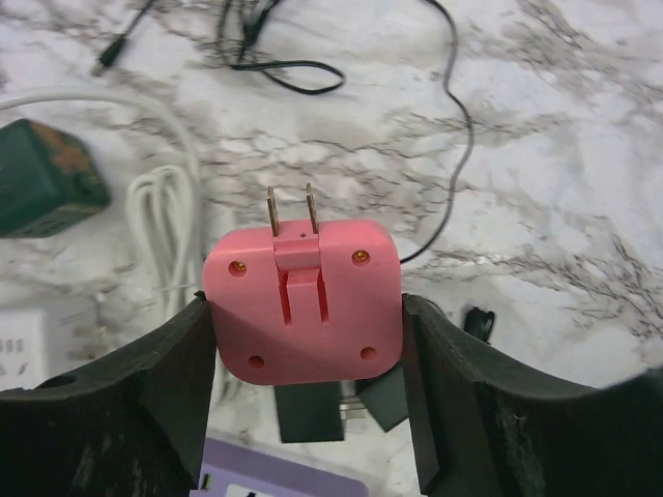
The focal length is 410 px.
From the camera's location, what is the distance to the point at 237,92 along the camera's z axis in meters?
0.29

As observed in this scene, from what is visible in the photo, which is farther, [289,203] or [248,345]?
[289,203]

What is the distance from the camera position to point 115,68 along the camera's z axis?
290 millimetres

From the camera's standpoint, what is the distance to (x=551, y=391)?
6.1cm

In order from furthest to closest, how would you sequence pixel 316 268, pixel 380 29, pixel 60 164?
pixel 380 29
pixel 60 164
pixel 316 268

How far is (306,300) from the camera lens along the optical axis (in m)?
0.13

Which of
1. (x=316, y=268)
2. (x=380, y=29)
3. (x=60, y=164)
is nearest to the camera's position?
(x=316, y=268)

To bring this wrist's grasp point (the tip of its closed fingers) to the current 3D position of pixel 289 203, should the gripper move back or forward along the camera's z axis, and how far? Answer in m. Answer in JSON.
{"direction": "forward", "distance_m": 0.141}

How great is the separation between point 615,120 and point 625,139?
0.01 m

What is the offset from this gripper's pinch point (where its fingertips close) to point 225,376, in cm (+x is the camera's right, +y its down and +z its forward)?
(-7.1, 6.8, 13.5)

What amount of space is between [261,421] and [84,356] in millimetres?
130

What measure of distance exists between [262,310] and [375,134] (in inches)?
7.49

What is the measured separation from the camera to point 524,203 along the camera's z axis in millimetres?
286

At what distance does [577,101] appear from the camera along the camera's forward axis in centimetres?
28.2

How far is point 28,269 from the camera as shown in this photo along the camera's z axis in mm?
298

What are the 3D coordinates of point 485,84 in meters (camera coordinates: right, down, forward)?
(0.106, -0.118, 0.284)

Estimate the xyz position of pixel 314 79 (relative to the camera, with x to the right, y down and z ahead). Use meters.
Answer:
(-0.014, -0.122, 0.287)

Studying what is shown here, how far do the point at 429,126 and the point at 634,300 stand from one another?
19.2cm

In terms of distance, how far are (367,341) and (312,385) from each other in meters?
0.14

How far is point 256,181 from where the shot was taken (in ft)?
0.95

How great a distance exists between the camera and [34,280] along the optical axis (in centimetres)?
29.8

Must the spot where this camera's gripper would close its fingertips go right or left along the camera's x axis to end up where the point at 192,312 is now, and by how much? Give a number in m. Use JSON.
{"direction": "left", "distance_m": 0.038}

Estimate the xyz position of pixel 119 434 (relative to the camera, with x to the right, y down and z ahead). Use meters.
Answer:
(-0.038, 0.032, 0.071)

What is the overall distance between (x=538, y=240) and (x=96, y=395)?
0.947ft

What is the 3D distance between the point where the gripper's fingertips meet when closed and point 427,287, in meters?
0.16

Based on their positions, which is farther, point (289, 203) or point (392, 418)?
point (289, 203)

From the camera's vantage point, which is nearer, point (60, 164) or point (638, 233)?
point (60, 164)
